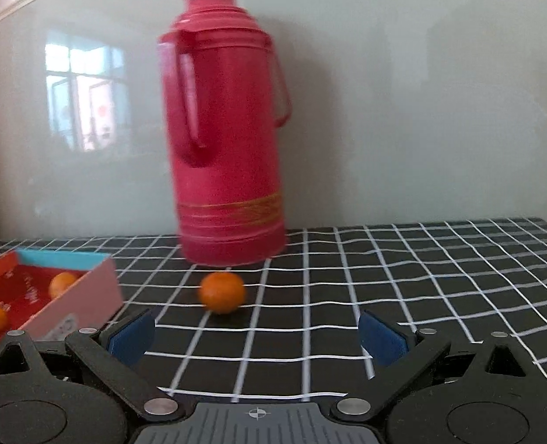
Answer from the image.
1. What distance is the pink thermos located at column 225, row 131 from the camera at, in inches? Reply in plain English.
About 14.0 inches.
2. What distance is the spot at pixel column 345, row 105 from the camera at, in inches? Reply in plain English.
About 18.8 inches.
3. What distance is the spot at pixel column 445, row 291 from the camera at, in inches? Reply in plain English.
About 11.7 inches.
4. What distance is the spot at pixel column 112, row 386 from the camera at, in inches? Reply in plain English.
About 2.3 inches.
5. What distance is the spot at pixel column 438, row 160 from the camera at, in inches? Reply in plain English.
About 19.1 inches.
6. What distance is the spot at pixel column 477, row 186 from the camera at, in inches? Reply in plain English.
About 19.3 inches.
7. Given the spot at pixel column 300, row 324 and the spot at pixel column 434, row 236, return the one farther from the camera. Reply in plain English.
The more distant is the spot at pixel column 434, row 236.
